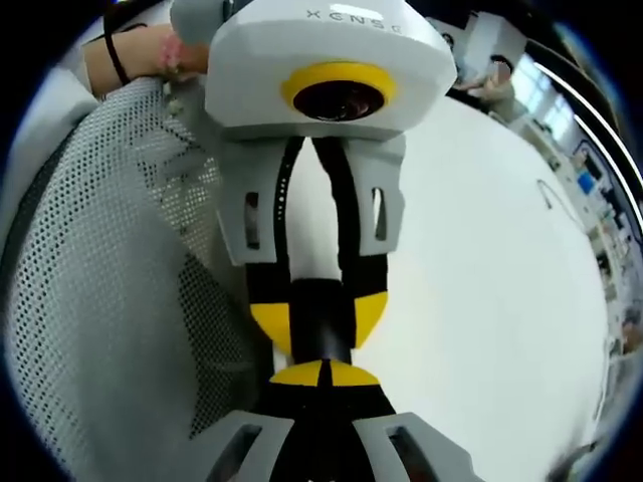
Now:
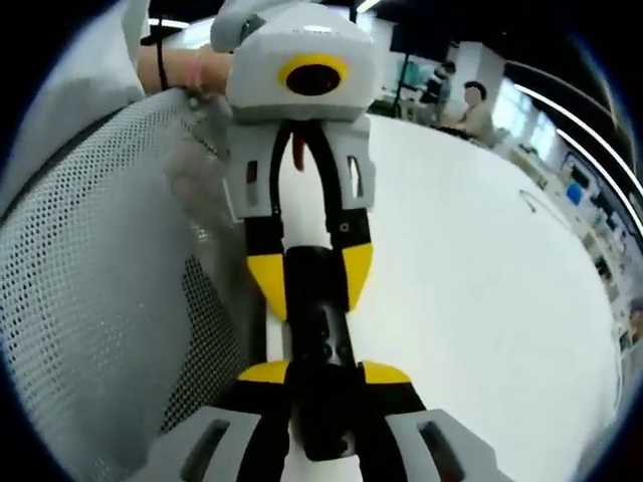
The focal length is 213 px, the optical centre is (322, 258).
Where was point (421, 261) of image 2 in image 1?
[437, 281]
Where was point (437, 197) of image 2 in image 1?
[459, 193]
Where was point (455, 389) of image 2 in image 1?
[447, 412]
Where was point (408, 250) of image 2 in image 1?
[425, 267]
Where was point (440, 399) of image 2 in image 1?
[432, 421]
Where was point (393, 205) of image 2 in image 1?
[413, 205]
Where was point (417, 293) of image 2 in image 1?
[429, 320]
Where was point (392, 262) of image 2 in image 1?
[408, 283]
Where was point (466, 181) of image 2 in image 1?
[488, 170]
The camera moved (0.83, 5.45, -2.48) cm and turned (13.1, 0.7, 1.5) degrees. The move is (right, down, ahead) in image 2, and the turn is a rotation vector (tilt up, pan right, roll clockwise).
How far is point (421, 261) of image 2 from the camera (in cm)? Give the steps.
In image 1: (437, 281)
Lens distortion: too large to triangulate
Depth ≈ 19.2 cm
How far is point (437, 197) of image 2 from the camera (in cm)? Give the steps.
In image 1: (459, 193)
Lens distortion: too large to triangulate
Depth ≈ 27.5 cm
